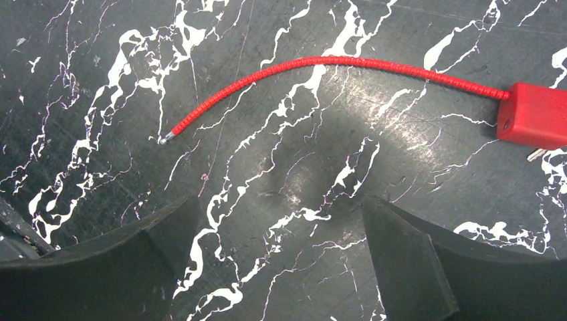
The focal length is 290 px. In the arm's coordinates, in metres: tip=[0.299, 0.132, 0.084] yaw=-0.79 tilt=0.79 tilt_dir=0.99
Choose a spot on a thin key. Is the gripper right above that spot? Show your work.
Thin key: pixel (540, 152)
Where the gripper would land: (299, 179)
Offset right in the image: about 0.156 m
Offset up in the image: about 0.021 m
Image right, in the arm's axes = (cos(yaw), sin(yaw)) = (cos(-0.79), sin(-0.79)) = (0.704, -0.710)
Image up, in the arm's axes = (-sin(yaw), cos(yaw)) = (0.710, 0.704)
Move = offset right * image right + offset up * image up = 0.156 * (0.704, -0.710) + 0.021 * (0.710, 0.704) = (0.125, -0.096) m
New position = tip + move = (0.299, 0.132) + (0.125, -0.096) = (0.424, 0.036) m
Distance to move = sqrt(0.125^2 + (-0.096)^2) = 0.158 m
Lined up (within 0.02 m)? 0.158 >= 0.02, so no
